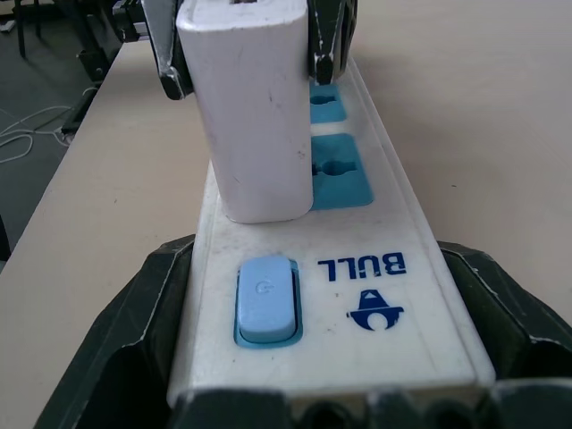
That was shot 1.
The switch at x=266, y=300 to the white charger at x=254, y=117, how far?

Approximately 0.035 m

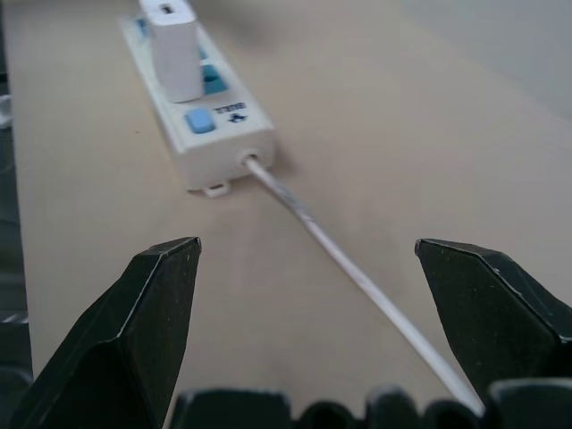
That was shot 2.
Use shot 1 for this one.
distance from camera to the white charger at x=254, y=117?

Approximately 0.069 m

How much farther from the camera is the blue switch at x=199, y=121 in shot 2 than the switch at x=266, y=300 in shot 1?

0.130 m

